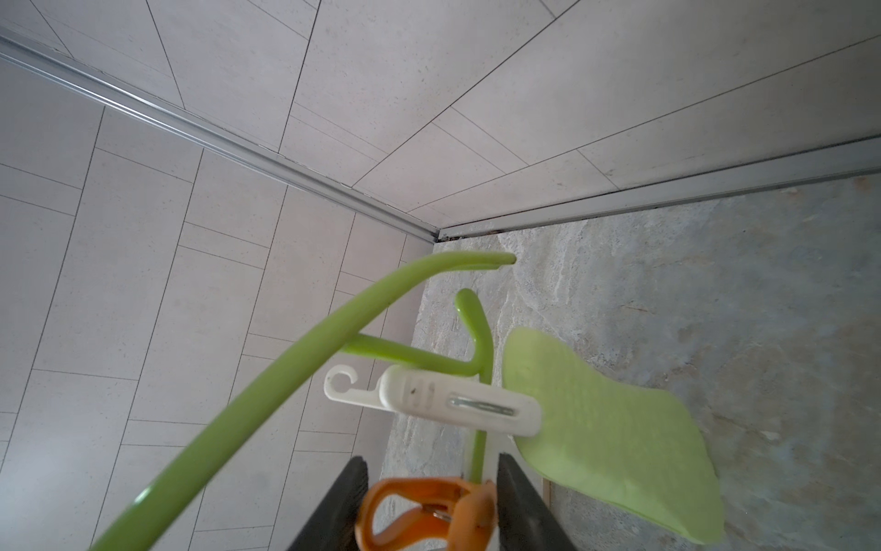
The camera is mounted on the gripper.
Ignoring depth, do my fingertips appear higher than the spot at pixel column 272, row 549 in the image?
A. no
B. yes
B
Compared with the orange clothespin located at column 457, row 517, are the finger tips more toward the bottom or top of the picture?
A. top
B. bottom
A
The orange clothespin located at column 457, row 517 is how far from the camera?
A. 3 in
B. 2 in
A
